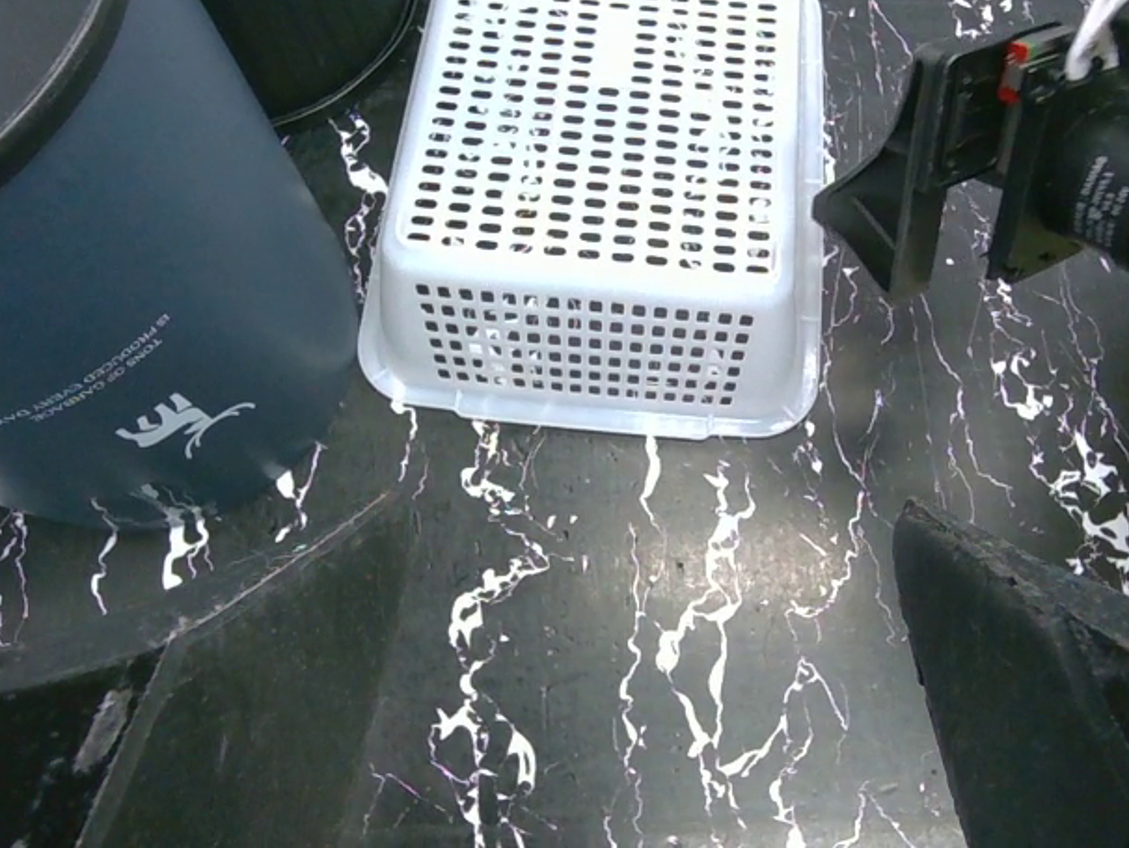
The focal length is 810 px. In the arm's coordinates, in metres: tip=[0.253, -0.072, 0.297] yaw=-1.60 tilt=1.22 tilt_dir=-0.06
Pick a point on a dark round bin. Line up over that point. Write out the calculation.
Dark round bin: pixel (120, 293)
Where the gripper would land: (616, 633)
Gap right in the image ~ -0.170 m
Gap up in the image ~ 0.092 m
Image right, in the arm's axes = (cos(yaw), sin(yaw)) = (cos(-1.60), sin(-1.60)) = (-0.029, -1.000)
Image up, in the arm's axes = (-sin(yaw), cos(yaw)) = (1.000, -0.029)
Move = gap right * image right + gap up * image up = -0.170 * (-0.029, -1.000) + 0.092 * (1.000, -0.029) = (0.097, 0.167) m
Target = tip + move = (0.253, -0.072) + (0.097, 0.167) = (0.350, 0.095) m
Distance to move = sqrt(0.097**2 + 0.167**2) = 0.193 m
Already lined up (within 0.02 m)? 0.193 >= 0.02, so no
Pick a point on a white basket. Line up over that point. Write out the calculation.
White basket: pixel (597, 284)
Where the gripper would land: (616, 633)
Gap right in the image ~ -0.014 m
Gap up in the image ~ 0.149 m
Image right, in the arm's axes = (cos(yaw), sin(yaw)) = (cos(-1.60), sin(-1.60)) = (-0.029, -1.000)
Image up, in the arm's axes = (-sin(yaw), cos(yaw)) = (1.000, -0.029)
Move = gap right * image right + gap up * image up = -0.014 * (-0.029, -1.000) + 0.149 * (1.000, -0.029) = (0.149, 0.010) m
Target = tip + move = (0.253, -0.072) + (0.149, 0.010) = (0.402, -0.062) m
Distance to move = sqrt(0.149**2 + 0.010**2) = 0.149 m
Already lined up (within 0.02 m)? 0.149 >= 0.02, so no
